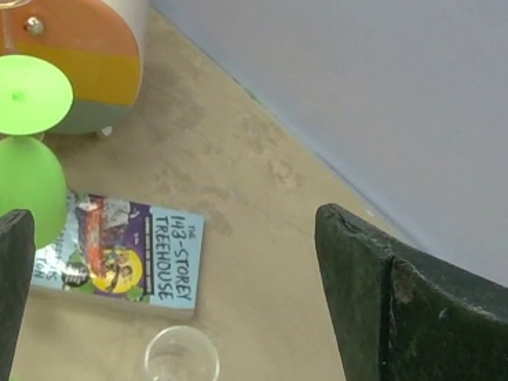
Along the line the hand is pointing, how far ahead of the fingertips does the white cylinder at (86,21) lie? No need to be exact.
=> 38cm
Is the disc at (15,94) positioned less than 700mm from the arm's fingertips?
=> yes
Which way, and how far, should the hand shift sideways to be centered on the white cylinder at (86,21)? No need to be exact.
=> left: 9cm
